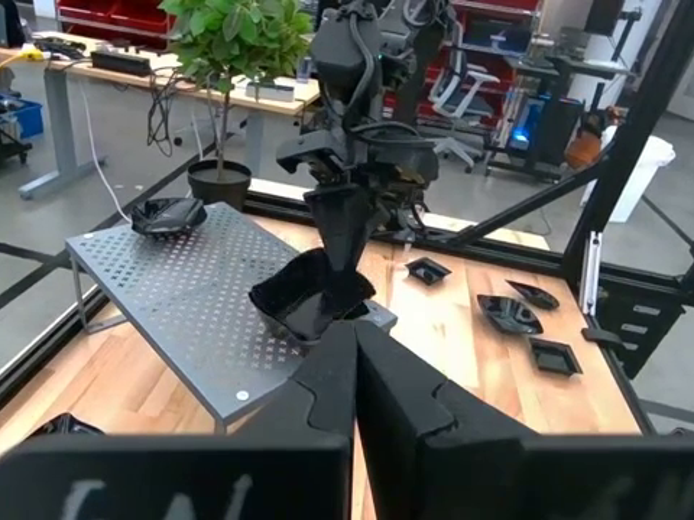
Q1. How far is point (229, 265) from where the picture was taken?
A) 0.532 m
B) 5.150 m
C) 1.133 m
D) 2.416 m
A1. A

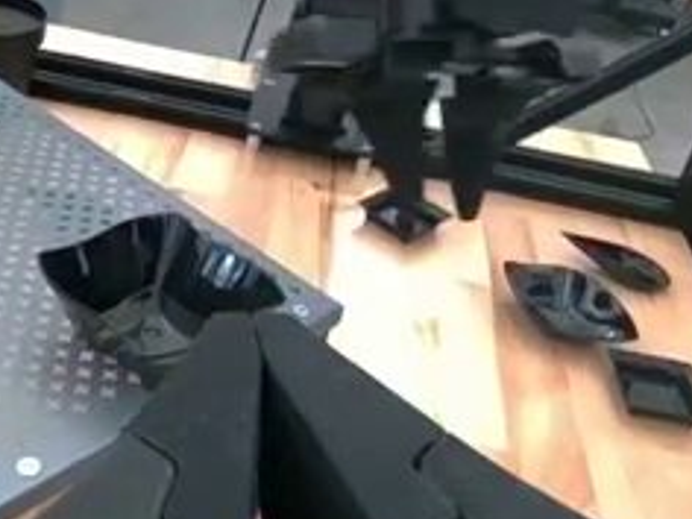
Q2. How far is point (215, 174) from where the picture was taken?
A) 0.861 m
B) 0.571 m
A2. A

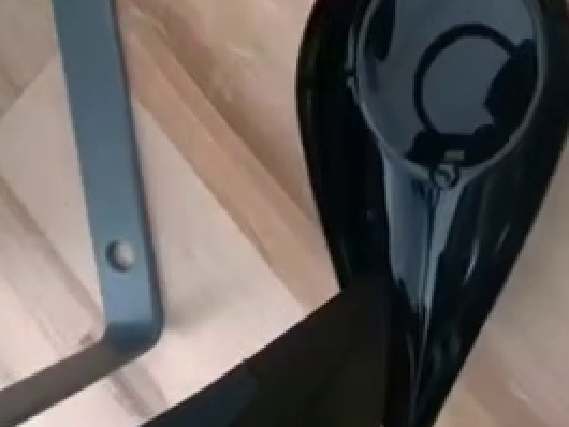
Q3. How far is point (321, 402) from where the picture was taken?
A) 0.070 m
B) 0.102 m
A3. A

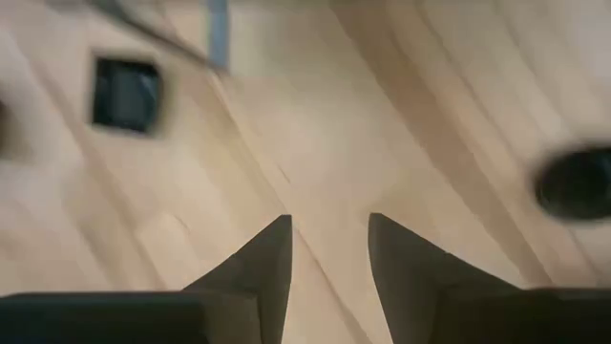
Q4. How far is point (199, 80) from where the picture was taken?
A) 0.163 m
B) 0.252 m
C) 0.106 m
A4. B

